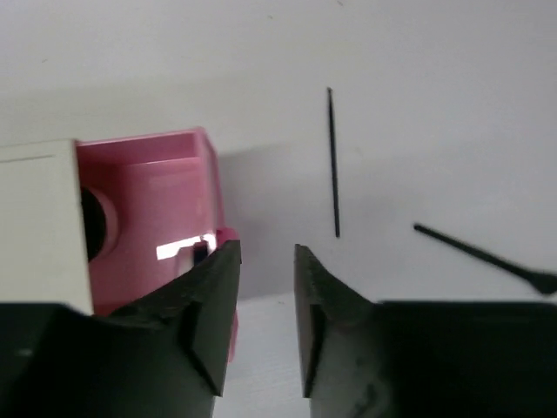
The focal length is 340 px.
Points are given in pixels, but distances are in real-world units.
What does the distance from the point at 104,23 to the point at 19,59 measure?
98 millimetres

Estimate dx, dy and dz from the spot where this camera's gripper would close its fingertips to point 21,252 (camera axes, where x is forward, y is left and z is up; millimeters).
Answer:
(53, 148, -8)

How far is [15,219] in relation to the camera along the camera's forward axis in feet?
0.668

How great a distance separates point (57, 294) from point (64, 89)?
26.5cm

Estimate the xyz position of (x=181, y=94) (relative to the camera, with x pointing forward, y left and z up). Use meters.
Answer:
(0.374, 0.107, 0.129)

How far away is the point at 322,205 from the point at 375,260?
3.34 inches

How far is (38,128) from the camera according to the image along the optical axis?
0.364m

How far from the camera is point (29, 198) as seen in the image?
0.205m

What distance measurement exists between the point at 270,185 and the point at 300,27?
0.183 meters

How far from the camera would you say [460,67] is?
39.2 centimetres

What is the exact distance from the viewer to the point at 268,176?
0.374 meters

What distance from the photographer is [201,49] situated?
1.238 feet

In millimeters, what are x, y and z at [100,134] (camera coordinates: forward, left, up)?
(367, 193, 84)

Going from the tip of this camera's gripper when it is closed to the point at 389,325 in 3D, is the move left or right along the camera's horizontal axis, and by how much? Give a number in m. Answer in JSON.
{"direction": "right", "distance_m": 0.017}

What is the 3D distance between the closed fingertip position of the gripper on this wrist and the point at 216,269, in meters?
0.044

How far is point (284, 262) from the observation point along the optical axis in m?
0.371

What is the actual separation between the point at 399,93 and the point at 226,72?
0.196 metres

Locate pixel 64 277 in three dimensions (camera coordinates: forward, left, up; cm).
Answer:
(20.4, 12.9, -3.9)

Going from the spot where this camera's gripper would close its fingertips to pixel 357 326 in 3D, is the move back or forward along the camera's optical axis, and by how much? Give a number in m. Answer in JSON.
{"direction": "back", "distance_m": 0.108}

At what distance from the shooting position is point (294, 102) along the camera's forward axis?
1.246ft

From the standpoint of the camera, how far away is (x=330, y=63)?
1.260 feet

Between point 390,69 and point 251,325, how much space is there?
1.068ft
